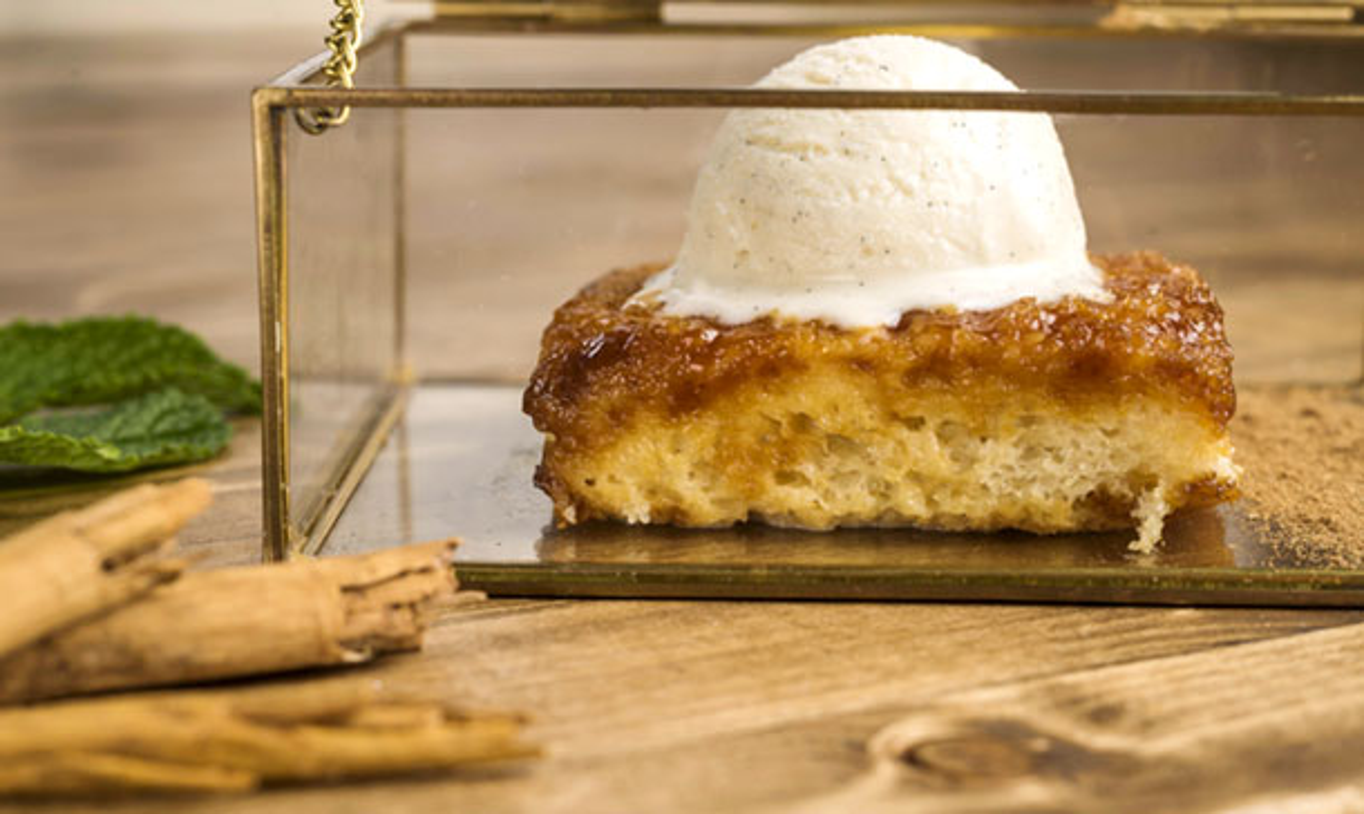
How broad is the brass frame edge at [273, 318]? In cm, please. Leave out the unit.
0.3
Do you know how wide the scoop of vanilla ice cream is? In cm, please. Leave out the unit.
5.2
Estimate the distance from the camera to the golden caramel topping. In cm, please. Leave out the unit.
33.8
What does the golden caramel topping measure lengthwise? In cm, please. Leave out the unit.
9.1
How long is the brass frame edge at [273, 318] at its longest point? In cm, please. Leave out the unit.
5.9
